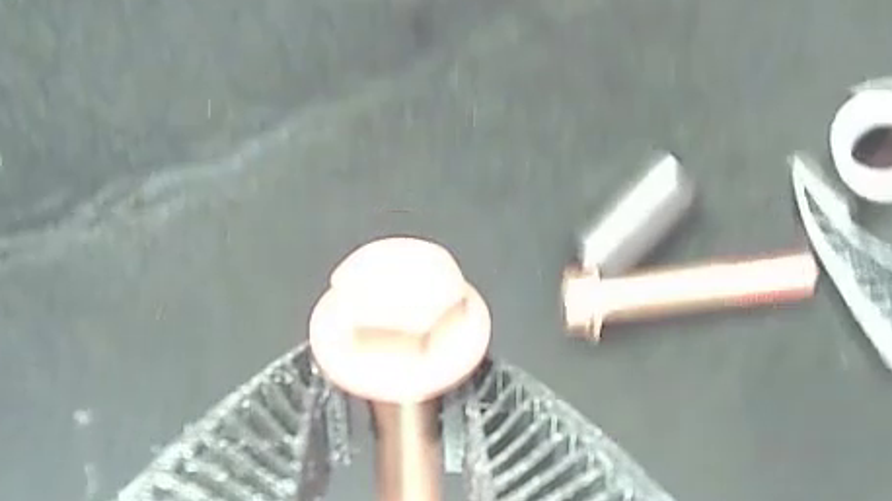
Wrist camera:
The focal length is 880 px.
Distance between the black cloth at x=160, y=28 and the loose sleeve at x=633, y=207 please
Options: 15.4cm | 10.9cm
15.4cm
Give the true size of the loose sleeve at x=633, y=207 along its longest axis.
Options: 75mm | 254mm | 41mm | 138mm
41mm
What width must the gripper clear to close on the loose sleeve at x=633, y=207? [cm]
1.9cm
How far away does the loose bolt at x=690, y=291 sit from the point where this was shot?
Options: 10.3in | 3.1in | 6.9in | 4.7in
10.3in
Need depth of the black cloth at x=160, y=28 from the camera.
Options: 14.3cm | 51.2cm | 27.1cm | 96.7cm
27.1cm
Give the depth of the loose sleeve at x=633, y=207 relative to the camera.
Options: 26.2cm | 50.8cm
26.2cm
